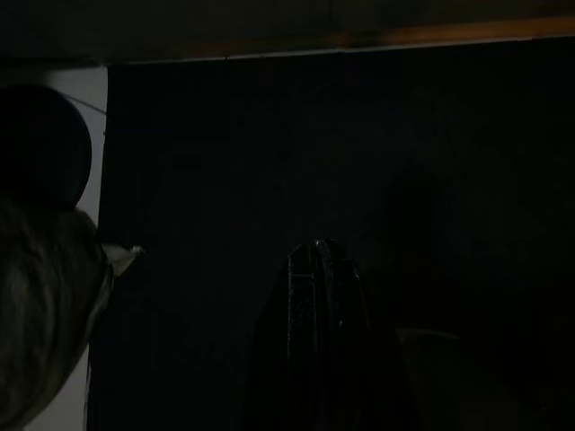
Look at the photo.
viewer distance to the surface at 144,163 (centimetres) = 75.9
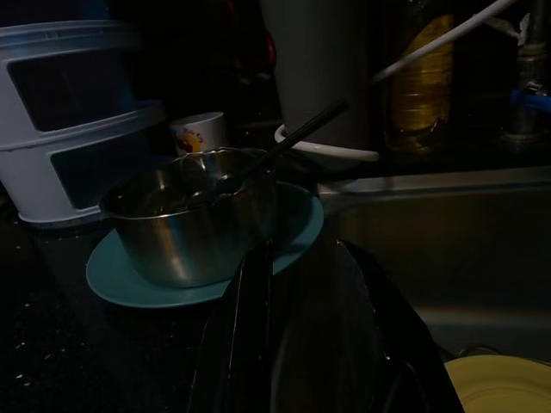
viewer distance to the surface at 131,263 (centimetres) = 28.4
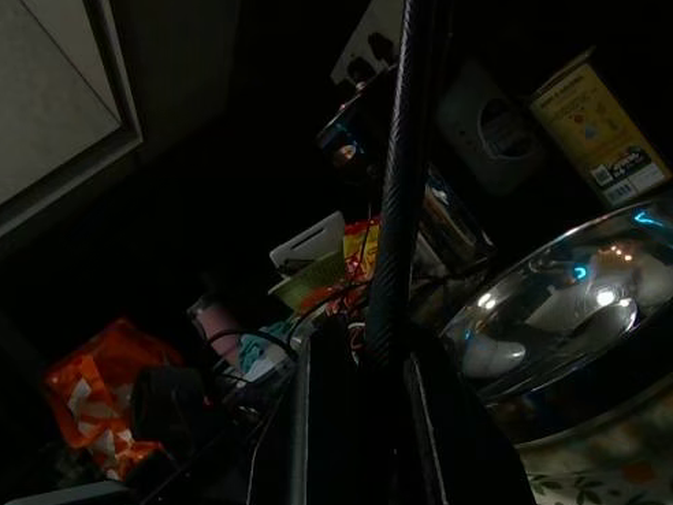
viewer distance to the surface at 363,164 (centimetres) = 55.0
